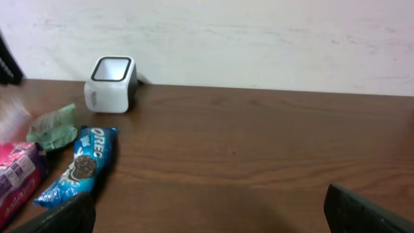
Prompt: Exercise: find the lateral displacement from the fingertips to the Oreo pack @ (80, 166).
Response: 6.3 inches left

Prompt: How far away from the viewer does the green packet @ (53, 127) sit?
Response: around 14.2 inches

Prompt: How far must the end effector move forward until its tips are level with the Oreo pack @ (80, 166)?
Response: around 6.6 inches

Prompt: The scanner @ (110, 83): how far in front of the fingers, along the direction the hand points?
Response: around 14.6 inches

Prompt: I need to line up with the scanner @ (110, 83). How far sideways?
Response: 7.4 inches left

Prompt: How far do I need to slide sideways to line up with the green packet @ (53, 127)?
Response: 9.5 inches left

